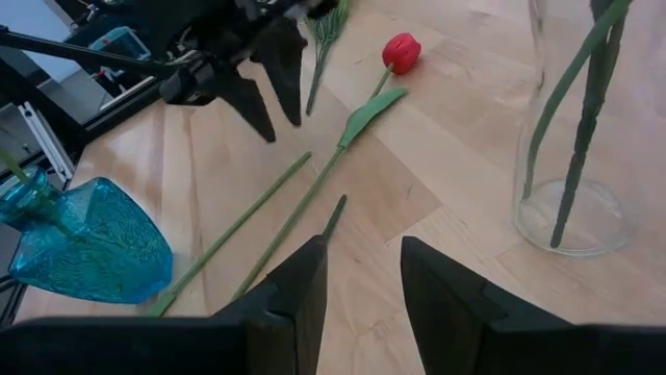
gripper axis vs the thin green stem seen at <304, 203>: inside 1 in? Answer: No
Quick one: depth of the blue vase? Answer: 9.3 in
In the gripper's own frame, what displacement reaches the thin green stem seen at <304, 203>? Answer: 1.4 in left, then 2.2 in down, then 6.6 in forward
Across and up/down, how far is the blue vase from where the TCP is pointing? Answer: 7.1 in left, then 2.8 in down
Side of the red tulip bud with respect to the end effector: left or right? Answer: Right
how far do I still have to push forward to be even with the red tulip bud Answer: 10.7 in
